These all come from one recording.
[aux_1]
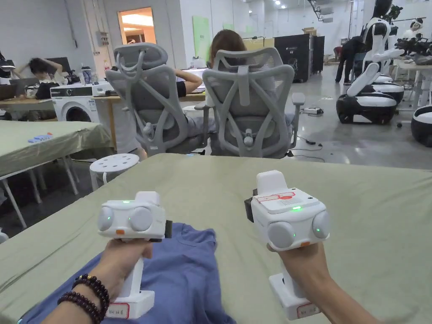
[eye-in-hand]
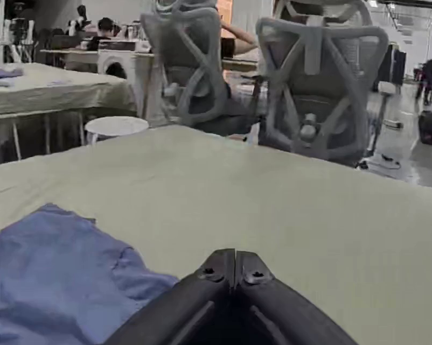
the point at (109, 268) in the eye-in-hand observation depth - 47 cm
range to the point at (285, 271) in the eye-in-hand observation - 49 cm
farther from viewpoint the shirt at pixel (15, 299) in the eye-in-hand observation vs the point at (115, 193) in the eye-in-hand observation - the point at (115, 193) in the eye-in-hand observation
